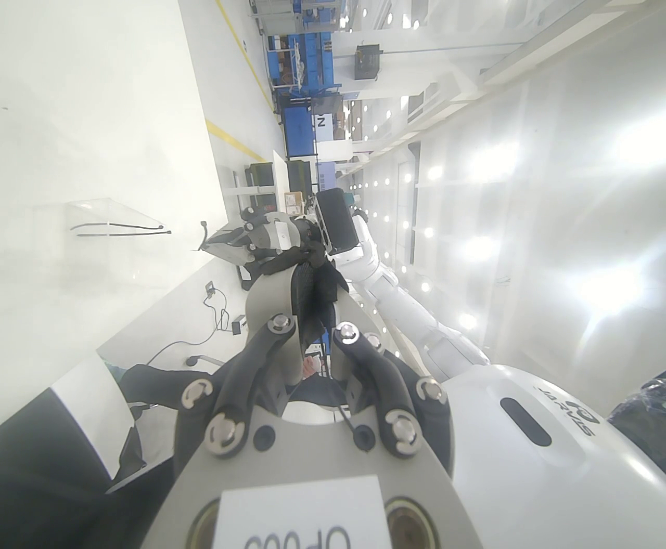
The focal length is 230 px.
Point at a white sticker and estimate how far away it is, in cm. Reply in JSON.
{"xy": [341, 513], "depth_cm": 4.8}
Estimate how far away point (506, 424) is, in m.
0.33
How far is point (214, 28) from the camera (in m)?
2.40
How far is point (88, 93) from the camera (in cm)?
27.3
